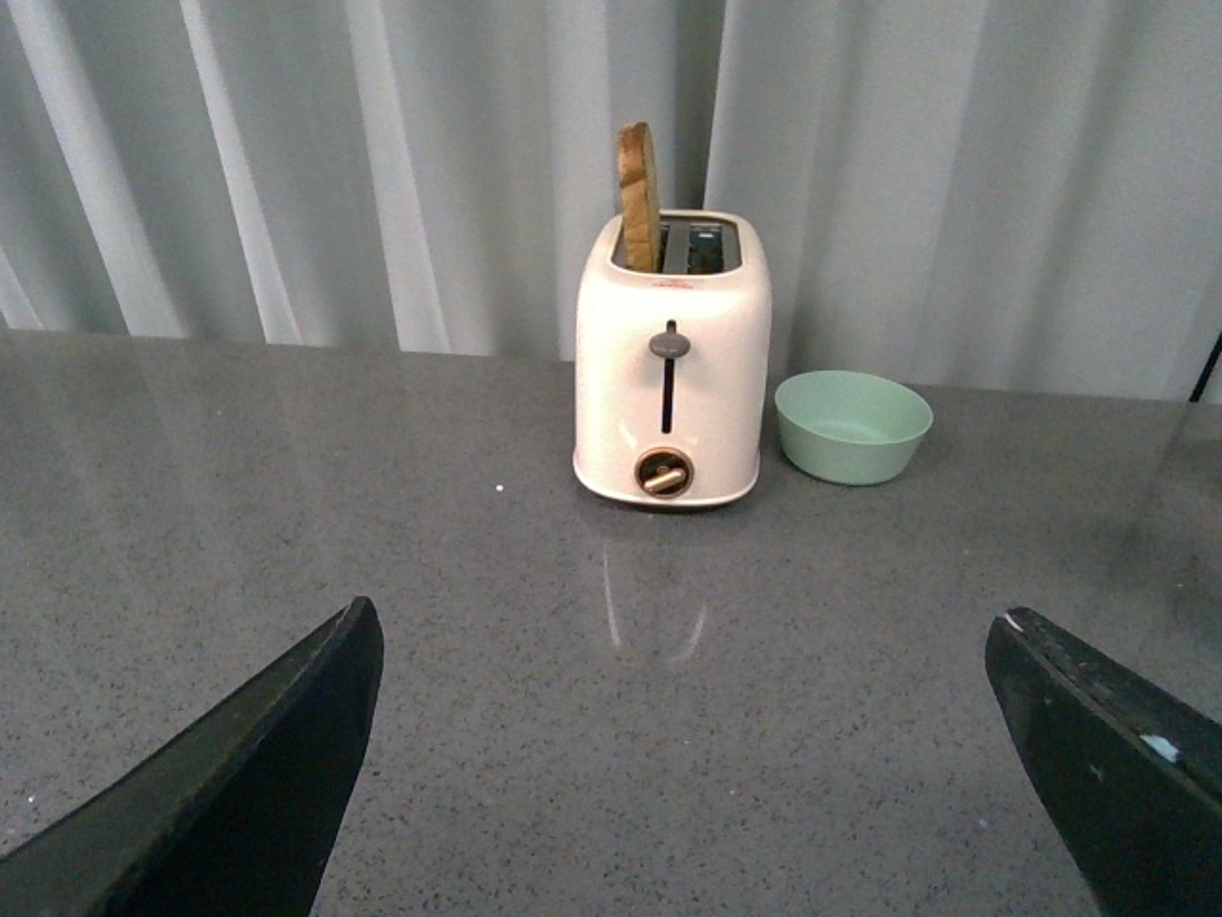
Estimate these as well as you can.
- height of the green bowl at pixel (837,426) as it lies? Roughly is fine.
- 47 millimetres
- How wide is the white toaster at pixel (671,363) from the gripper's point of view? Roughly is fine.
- 122 millimetres
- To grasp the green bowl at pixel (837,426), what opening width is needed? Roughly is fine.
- 109 millimetres
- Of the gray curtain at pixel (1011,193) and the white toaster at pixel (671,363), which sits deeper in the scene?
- the gray curtain
